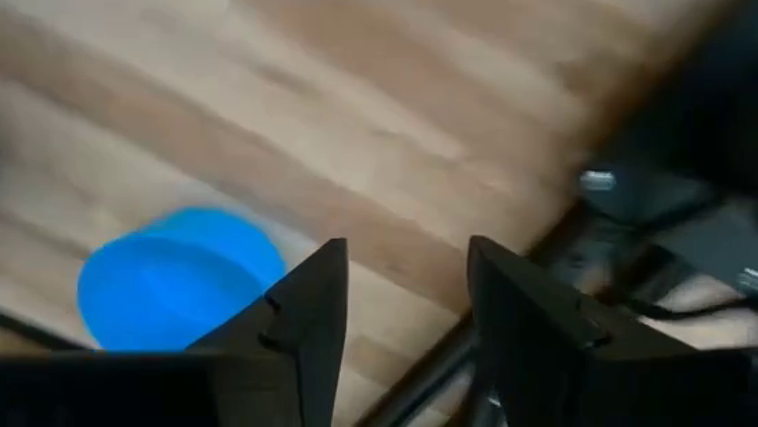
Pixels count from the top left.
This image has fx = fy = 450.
What's the horizontal offset of the blue bowl located at (x=175, y=273) from the tool tip in this view in m? Return JSON. Positive means right.
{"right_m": -0.123}
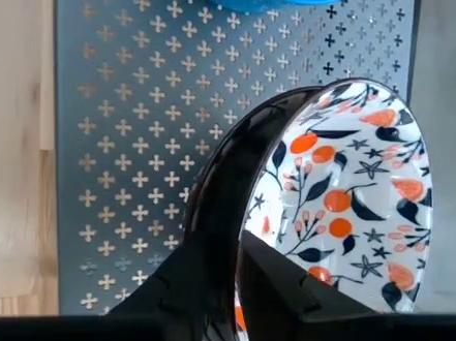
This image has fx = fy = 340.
What's the horizontal offset of the floral mini bowl located at (x=351, y=197) from the tool tip in this view in m? Return JSON. Use signs: + is right.
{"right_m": 0.068}
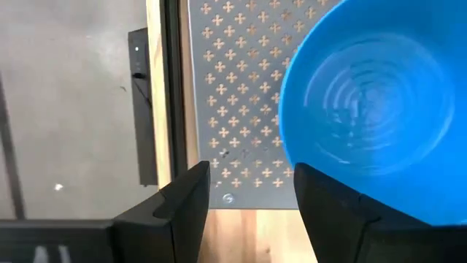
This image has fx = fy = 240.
What's the horizontal offset of the blue bowl located at (x=372, y=109) from the tool tip in this view in m? Return JSON. Count right as positive.
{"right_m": 0.078}
